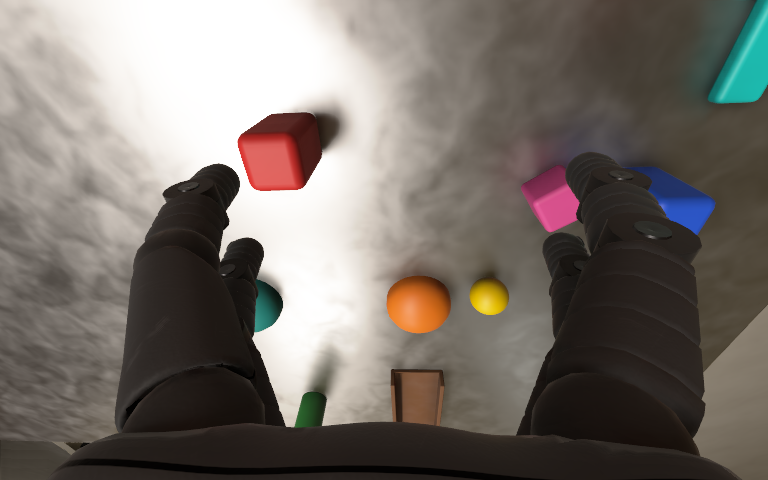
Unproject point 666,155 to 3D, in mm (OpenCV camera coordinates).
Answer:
(315, -94, 342)

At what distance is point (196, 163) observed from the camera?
0.371m

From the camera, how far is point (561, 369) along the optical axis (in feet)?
0.161

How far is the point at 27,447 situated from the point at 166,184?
10.853 ft

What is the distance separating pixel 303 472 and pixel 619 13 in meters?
0.395

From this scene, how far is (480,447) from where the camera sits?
35 millimetres

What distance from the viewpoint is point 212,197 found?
105 mm

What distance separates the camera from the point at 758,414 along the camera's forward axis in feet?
7.201

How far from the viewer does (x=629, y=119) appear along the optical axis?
32.2cm

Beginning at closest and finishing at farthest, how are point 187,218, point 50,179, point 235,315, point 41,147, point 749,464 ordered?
point 235,315 < point 187,218 < point 41,147 < point 50,179 < point 749,464

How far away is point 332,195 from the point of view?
38.8 centimetres

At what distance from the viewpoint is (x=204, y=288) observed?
0.063m

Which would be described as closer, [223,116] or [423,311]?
[223,116]

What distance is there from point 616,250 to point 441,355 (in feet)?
1.794

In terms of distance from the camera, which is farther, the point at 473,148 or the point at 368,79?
the point at 473,148

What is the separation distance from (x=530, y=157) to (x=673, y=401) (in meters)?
0.354

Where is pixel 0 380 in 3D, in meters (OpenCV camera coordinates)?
(-0.858, 0.314, 0.687)

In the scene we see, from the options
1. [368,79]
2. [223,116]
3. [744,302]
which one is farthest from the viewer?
[744,302]

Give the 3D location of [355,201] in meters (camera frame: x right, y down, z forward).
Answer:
(-0.036, -0.049, 0.391)

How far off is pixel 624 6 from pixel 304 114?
0.306m

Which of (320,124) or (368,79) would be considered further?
(320,124)

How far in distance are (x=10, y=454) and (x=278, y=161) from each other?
148.31 inches

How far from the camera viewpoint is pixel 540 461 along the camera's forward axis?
0.033 metres
